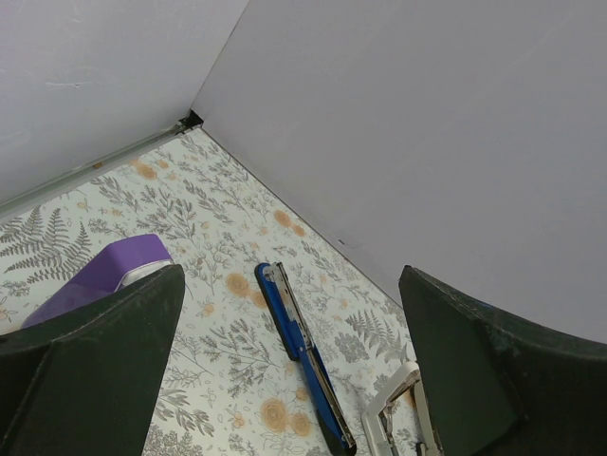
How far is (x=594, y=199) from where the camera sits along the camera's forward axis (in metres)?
0.590

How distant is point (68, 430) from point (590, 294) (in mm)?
828

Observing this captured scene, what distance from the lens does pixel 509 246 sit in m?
0.670

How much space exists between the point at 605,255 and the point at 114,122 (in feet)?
2.667

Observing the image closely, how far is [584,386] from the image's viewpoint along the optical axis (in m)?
0.056

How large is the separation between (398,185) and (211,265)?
368 mm

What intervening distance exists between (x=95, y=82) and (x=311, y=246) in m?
0.438

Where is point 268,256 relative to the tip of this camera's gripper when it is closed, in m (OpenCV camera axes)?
(-0.044, 0.023, 0.475)

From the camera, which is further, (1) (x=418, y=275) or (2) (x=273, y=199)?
(2) (x=273, y=199)

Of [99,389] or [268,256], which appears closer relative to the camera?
[99,389]

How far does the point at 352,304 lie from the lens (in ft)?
2.252

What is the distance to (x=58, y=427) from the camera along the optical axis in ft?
0.237

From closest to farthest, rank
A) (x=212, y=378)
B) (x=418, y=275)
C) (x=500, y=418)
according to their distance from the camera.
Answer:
(x=500, y=418), (x=418, y=275), (x=212, y=378)

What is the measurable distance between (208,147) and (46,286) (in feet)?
1.287

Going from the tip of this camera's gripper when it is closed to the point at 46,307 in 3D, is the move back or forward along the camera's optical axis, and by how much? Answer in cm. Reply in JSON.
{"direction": "forward", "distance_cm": 13.1}

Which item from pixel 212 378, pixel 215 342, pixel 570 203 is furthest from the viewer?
pixel 570 203

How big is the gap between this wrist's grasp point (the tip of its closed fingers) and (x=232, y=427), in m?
0.343

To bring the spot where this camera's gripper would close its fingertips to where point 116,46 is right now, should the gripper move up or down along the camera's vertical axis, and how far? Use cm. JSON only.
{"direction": "up", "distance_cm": 22.5}

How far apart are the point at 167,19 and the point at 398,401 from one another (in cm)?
65.0

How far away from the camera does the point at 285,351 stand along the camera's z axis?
0.526 metres

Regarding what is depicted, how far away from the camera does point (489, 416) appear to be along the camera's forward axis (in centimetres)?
8.3

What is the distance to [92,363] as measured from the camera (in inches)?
3.28

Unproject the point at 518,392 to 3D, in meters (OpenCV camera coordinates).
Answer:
(0.044, 0.032, 0.072)

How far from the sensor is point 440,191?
0.665 metres

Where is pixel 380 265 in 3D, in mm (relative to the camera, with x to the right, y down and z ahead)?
(177, 71, 777)

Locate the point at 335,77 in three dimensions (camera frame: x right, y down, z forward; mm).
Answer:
(66, -261, 629)
